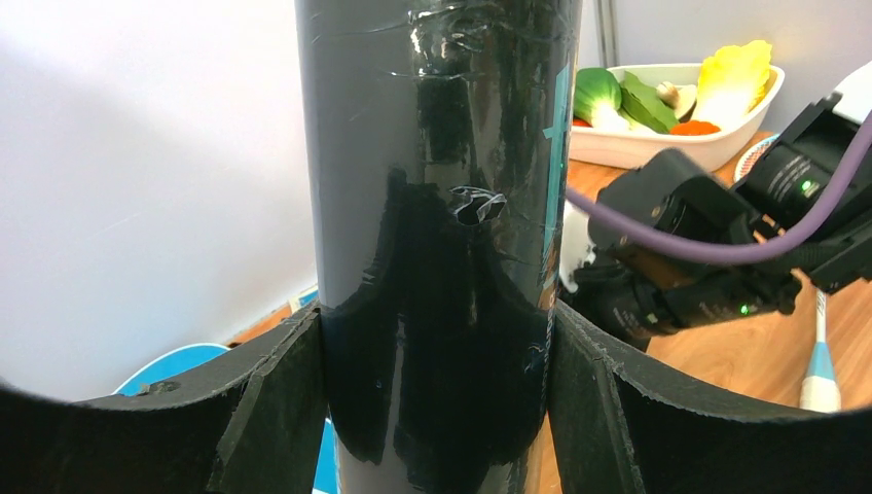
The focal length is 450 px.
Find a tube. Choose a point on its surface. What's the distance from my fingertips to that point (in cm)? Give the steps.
Where the fingertips would meet: pixel (440, 303), depth ≈ 14.9 cm
Tube: pixel (437, 77), depth ≈ 8.2 cm
Forward = object depth - fingertip depth = 8.2 - 14.9 = -6.7 cm
Right of the fingertips ≈ 0.0 cm
Down from the fingertips ≈ -4.9 cm
Straight-line distance = sqrt(forward^2 + right^2 + down^2) = sqrt((-6.7)^2 + 0.0^2 + (-4.9)^2) = 8.3 cm
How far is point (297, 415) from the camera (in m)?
0.108
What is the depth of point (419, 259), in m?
0.094
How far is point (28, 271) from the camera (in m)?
0.569
